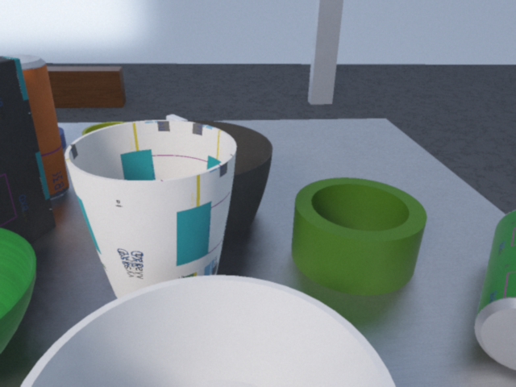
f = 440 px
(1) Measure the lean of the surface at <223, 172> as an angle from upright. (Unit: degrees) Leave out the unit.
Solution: 5
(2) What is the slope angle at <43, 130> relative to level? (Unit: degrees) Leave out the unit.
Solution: 90
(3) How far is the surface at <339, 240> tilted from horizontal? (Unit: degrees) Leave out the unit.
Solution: 89
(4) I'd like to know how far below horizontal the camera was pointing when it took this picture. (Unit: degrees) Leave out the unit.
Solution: 28
